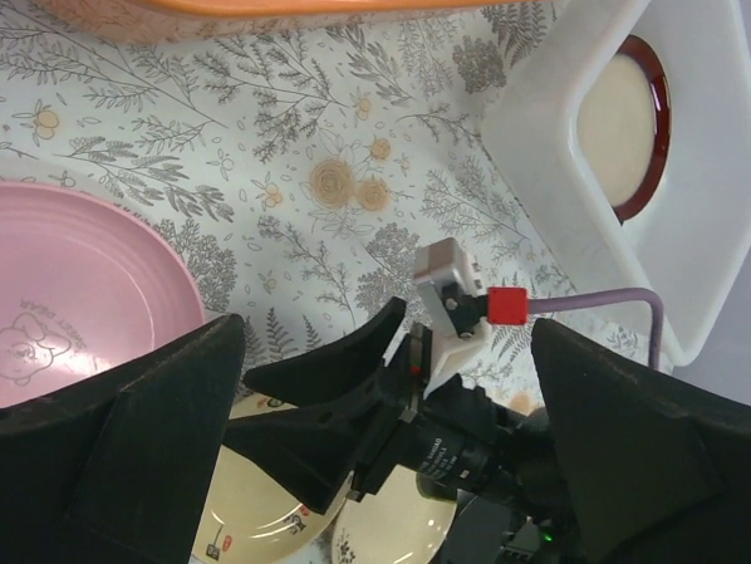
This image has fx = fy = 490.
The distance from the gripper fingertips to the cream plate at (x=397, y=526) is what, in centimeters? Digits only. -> 42.1
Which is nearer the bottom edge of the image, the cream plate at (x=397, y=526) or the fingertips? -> the cream plate at (x=397, y=526)
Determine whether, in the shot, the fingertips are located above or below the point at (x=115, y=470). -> above
